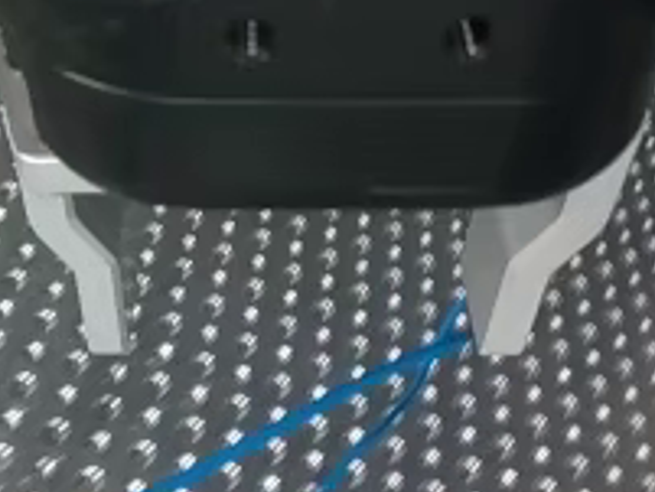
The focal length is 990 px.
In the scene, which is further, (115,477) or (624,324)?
(624,324)

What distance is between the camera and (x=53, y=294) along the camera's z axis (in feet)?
1.114

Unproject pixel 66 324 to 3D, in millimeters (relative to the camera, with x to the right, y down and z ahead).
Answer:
(-89, 27, 332)

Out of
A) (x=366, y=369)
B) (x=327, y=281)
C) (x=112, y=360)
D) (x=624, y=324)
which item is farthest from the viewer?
(x=624, y=324)

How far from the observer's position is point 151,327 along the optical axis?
0.344 meters

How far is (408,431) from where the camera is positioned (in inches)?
13.86

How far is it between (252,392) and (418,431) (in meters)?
0.062

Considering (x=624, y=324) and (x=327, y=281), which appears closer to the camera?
(x=327, y=281)

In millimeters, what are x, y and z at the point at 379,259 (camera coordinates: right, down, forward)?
(21, 5, 411)

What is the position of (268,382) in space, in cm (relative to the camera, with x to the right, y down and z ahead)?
(-2.1, 4.8, 34.8)

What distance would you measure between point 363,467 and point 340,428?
0.051 ft

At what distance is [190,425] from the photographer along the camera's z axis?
32.2 cm

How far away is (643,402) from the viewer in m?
0.406

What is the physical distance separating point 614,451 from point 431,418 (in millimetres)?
74

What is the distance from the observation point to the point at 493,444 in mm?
364

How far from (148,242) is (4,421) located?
9.6 cm

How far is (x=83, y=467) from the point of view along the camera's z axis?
29.7 centimetres

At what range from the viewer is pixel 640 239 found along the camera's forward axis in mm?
482

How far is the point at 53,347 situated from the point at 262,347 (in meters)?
0.075

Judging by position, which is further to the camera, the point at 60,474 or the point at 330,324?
the point at 330,324

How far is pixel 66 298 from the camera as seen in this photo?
1.113 feet

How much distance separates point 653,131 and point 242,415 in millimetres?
320

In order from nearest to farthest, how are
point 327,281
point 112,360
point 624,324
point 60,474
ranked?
point 60,474
point 112,360
point 327,281
point 624,324
